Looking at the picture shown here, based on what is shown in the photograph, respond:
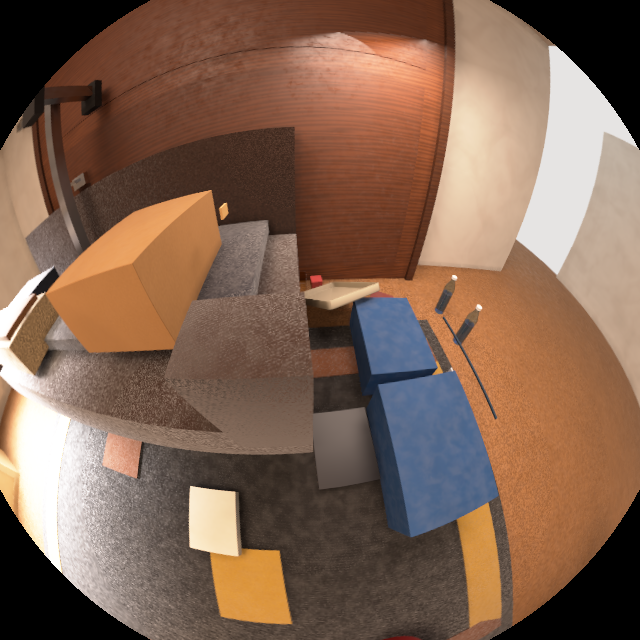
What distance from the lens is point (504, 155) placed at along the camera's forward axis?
3.056ft

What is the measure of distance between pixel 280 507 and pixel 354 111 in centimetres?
170.0

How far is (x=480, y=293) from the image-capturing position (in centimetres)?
147.7

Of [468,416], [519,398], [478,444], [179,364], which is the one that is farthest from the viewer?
[519,398]

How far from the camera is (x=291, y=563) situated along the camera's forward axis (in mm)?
389

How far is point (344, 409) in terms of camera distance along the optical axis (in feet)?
2.723

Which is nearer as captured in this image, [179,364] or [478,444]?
[179,364]

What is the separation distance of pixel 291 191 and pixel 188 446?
3.390 feet

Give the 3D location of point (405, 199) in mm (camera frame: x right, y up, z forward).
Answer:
(505, 712, 1086)

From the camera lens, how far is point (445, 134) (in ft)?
2.494

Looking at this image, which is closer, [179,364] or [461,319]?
[179,364]

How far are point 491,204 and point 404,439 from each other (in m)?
1.955

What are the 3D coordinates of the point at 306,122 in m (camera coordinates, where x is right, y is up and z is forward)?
(-0.065, 0.951, 0.745)

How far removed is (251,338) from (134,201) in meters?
1.114

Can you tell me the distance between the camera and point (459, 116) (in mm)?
786

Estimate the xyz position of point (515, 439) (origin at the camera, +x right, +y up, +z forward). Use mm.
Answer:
(980, -599, 659)

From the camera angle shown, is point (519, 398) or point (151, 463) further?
point (519, 398)

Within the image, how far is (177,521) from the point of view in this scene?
430 mm

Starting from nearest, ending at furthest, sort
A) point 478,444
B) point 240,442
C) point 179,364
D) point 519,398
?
1. point 179,364
2. point 240,442
3. point 478,444
4. point 519,398

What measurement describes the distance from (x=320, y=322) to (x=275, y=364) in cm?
96.2

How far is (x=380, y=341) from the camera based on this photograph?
843 millimetres

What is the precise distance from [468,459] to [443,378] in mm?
305

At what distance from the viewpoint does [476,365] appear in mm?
991
